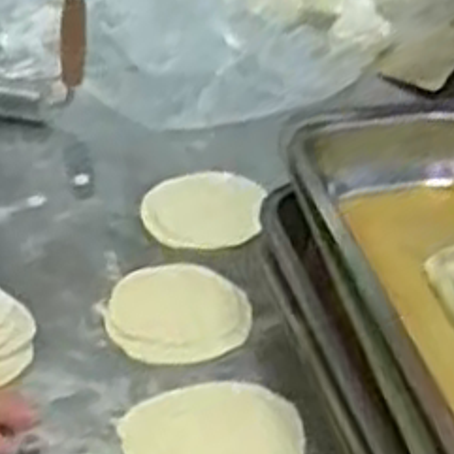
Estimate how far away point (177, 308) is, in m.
0.98
